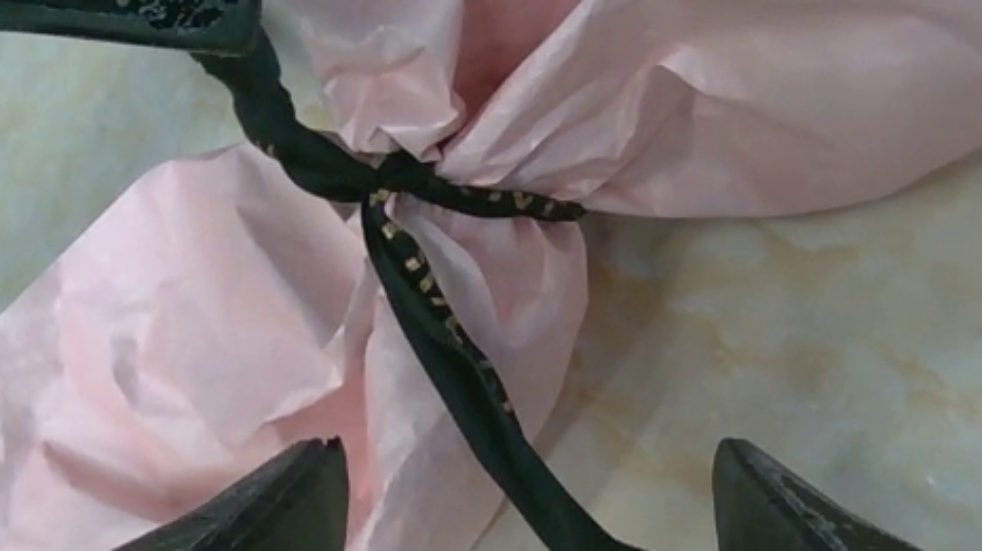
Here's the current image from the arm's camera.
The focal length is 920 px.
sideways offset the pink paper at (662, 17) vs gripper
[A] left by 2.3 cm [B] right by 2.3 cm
[B]
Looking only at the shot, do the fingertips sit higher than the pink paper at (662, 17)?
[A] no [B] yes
[A]
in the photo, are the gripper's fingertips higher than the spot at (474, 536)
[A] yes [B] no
[A]
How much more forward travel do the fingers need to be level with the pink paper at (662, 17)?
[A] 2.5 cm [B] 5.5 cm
[B]
